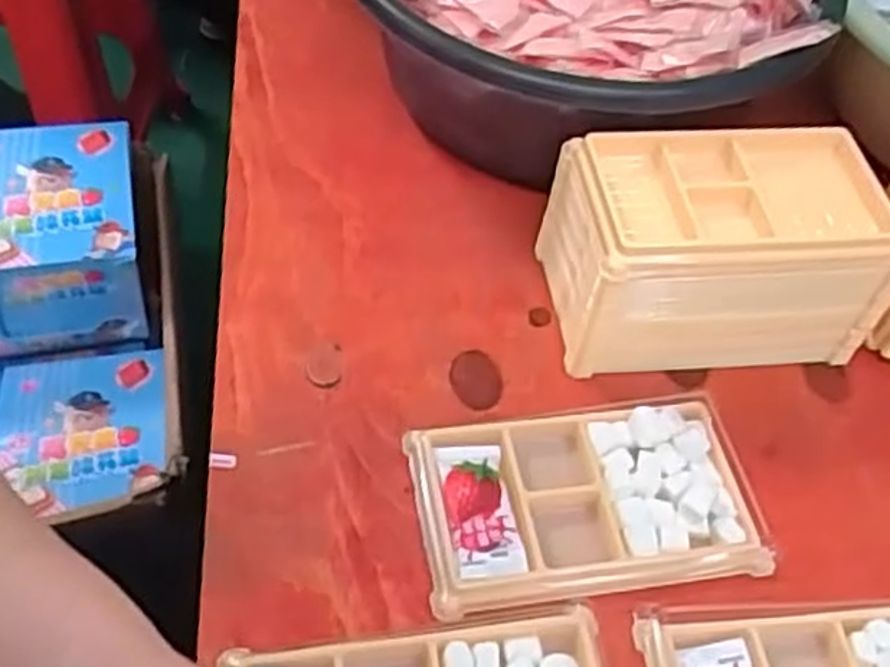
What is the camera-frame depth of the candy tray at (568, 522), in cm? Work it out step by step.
Edges: (423, 540), (753, 495)
Actual size across the view ≈ 13.6 cm
Apparent size = √((753 − 423)² + (540 − 495)²) = 333 px
Focal length ≈ 960 px
Distance = focal length × actual size ÷ apparent size = 960 × 13.6 ÷ 333 = 39.2 cm
